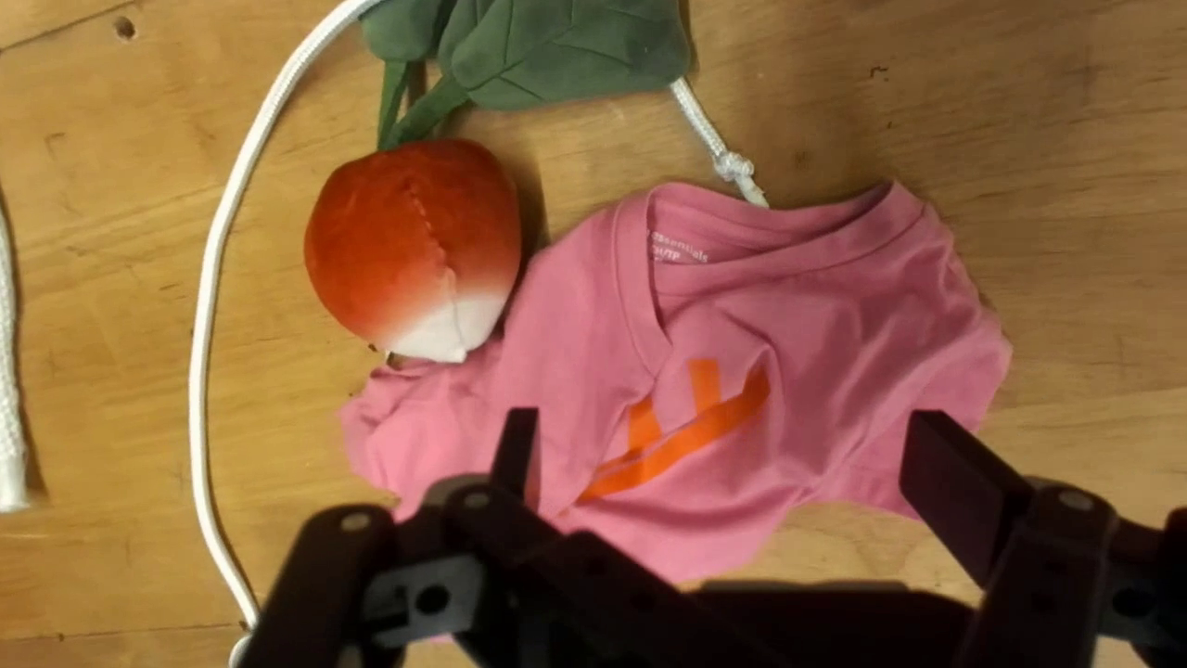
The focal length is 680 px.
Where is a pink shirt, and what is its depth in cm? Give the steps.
Location: (574, 334)
Endpoints: (356, 473), (979, 298)
Span in pixels = √((979 − 356)² + (473 − 298)²) = 647 px
Real span ≈ 25.3 cm
Distance from the camera = focal length × real span ÷ span in pixels = 680 × 25.3 ÷ 647 = 26.6 cm
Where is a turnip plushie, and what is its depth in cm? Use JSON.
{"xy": [413, 242], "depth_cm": 21.4}
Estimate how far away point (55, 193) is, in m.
0.319
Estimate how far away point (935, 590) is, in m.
0.288
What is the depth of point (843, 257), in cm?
24.6
